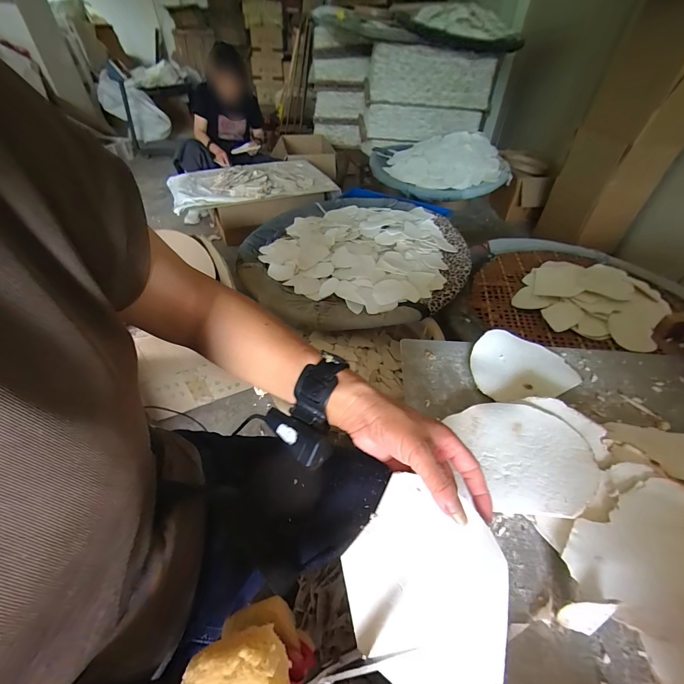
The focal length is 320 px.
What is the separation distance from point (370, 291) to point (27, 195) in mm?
936

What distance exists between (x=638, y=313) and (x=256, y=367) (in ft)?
3.617

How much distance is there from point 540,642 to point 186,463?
375 millimetres

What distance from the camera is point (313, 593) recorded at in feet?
1.890

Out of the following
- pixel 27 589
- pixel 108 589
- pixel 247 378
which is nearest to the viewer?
pixel 27 589

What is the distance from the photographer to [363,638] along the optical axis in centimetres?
22.9

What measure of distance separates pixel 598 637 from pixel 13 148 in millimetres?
532

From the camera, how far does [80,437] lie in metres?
0.169

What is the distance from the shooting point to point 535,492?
1.137 ft

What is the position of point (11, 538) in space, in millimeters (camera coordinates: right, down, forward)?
(-149, 89, 147)

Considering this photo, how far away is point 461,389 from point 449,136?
2351 millimetres

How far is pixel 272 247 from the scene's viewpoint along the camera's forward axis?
1343 mm

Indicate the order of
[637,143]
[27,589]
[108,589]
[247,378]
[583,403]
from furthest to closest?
1. [637,143]
2. [583,403]
3. [247,378]
4. [108,589]
5. [27,589]

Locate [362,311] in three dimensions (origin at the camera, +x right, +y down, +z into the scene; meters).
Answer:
(0.064, -0.096, 1.010)

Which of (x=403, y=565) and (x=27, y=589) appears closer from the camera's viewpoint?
(x=27, y=589)

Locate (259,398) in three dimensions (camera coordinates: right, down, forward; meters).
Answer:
(-0.286, 0.197, 1.129)

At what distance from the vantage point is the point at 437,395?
18.39 inches

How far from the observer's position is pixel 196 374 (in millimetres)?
1020

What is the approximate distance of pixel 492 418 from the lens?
1.371 ft

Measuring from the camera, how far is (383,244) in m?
1.286

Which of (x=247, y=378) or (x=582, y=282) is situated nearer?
(x=247, y=378)

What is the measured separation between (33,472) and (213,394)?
0.986 meters

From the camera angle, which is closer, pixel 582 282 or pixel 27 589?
pixel 27 589
